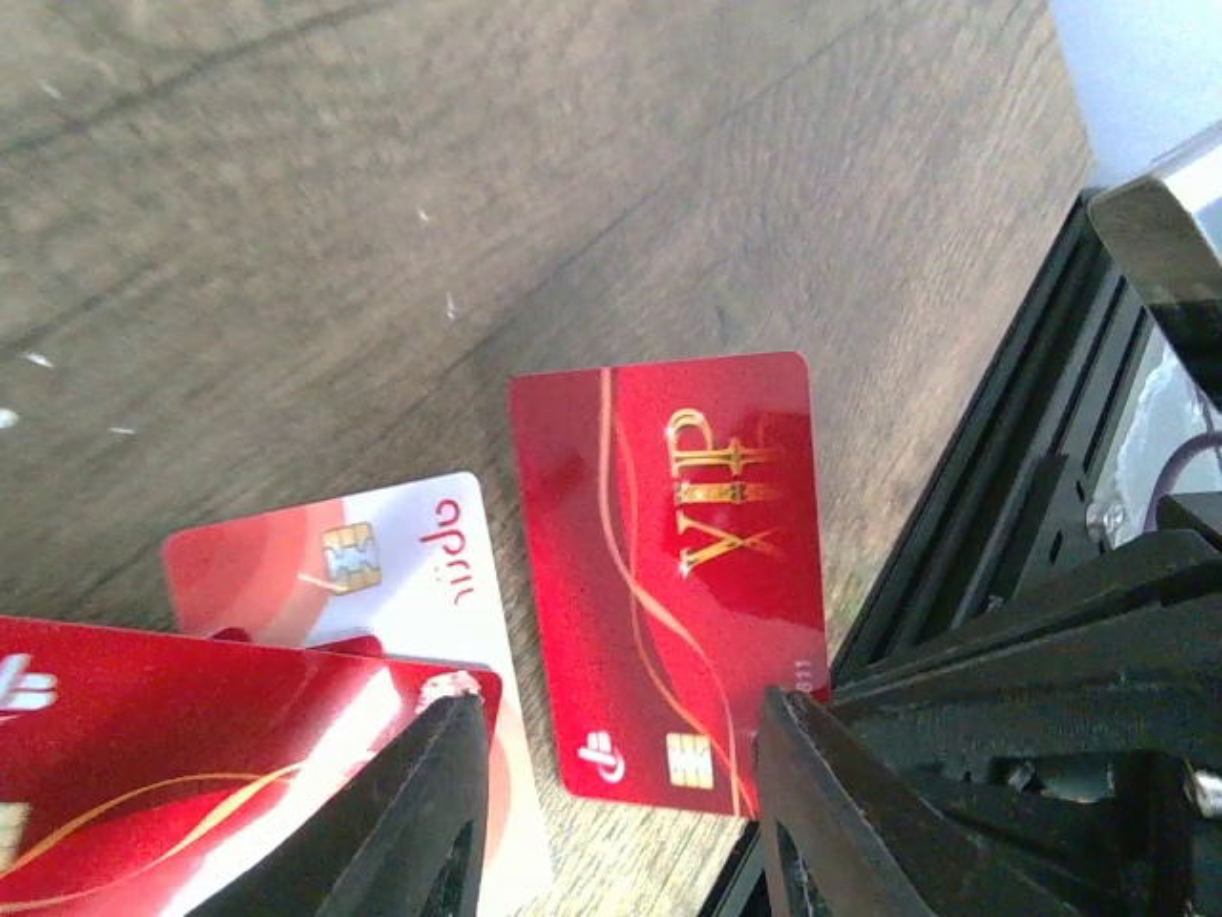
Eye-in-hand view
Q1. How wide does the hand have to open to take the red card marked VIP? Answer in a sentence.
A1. I'd estimate 54 millimetres.

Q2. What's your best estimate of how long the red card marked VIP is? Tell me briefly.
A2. About 84 millimetres, I think.

